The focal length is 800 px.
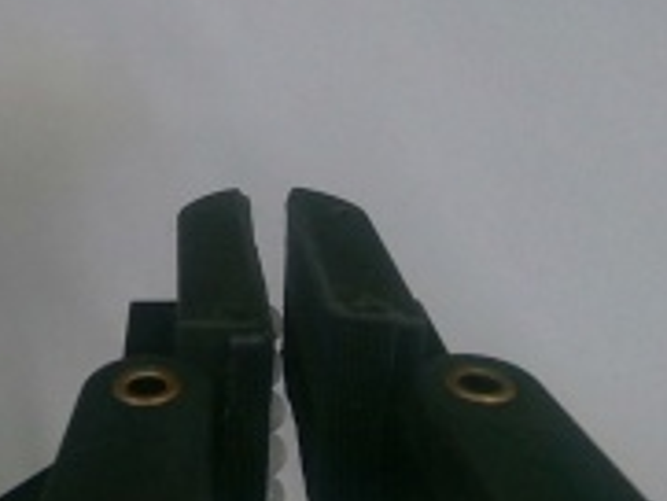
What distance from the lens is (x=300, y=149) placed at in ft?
0.820

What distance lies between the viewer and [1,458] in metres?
0.175

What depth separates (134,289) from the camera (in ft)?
0.685

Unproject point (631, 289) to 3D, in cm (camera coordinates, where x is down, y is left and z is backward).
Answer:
(1.0, -7.8, -23.4)

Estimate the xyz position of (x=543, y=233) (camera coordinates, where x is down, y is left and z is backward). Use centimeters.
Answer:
(-0.5, -5.7, -24.2)

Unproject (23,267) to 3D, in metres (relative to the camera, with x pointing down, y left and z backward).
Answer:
(0.005, 0.084, -0.208)

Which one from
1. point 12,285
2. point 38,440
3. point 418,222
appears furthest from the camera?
point 418,222

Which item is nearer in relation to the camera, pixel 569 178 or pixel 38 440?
pixel 38 440

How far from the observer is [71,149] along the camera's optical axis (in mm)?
236

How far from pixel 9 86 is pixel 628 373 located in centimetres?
19.9

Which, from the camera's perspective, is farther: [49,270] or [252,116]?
[252,116]

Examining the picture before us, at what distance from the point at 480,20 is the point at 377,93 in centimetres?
6.0

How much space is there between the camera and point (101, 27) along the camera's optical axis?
0.273 metres

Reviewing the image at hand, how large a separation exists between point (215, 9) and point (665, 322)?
0.176 m

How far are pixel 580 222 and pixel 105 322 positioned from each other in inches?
5.43

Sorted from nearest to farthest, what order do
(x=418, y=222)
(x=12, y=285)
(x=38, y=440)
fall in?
(x=38, y=440) → (x=12, y=285) → (x=418, y=222)

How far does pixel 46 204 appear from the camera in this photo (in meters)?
0.222

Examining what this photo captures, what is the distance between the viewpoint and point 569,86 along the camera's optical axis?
0.284 meters

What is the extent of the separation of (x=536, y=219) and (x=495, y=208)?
0.011 meters

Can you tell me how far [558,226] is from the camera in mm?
244

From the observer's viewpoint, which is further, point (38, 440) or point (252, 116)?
point (252, 116)

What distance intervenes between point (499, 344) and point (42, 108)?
15.3cm

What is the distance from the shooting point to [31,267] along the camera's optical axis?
0.208 metres
